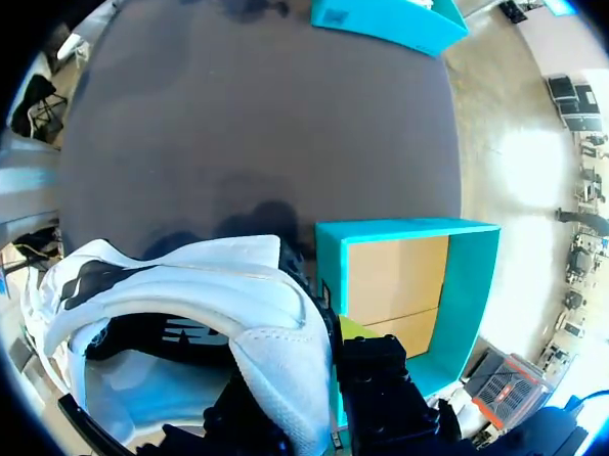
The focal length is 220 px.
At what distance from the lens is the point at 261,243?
13.2 cm

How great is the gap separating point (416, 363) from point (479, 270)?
0.950 feet

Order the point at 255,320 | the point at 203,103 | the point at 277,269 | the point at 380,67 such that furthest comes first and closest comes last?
the point at 380,67, the point at 203,103, the point at 277,269, the point at 255,320

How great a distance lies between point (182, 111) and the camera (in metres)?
0.292

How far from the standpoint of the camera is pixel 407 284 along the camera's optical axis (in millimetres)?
393

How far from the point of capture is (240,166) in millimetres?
323

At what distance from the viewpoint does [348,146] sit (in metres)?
0.342

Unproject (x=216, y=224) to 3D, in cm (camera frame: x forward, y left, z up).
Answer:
(33.1, 14.3, 0.7)

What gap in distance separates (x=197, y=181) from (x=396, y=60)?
459 millimetres

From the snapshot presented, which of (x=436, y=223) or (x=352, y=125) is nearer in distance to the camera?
(x=436, y=223)

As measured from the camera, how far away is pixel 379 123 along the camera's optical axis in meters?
0.342

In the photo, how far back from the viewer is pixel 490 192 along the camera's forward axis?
4.386 feet

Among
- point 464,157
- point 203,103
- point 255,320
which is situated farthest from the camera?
point 464,157

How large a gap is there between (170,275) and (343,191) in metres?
0.309

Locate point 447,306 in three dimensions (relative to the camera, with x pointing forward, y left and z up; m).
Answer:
(0.386, -0.322, -0.176)

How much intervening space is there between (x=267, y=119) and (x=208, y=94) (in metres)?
0.123

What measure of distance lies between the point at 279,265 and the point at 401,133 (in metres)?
0.365

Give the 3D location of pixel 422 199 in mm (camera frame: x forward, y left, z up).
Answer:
(375, -229, 58)

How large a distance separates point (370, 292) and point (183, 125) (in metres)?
0.455

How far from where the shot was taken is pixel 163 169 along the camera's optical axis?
30.3cm

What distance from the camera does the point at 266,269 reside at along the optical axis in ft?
0.327

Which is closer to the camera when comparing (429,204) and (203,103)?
(203,103)

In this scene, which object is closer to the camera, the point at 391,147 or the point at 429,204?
the point at 391,147
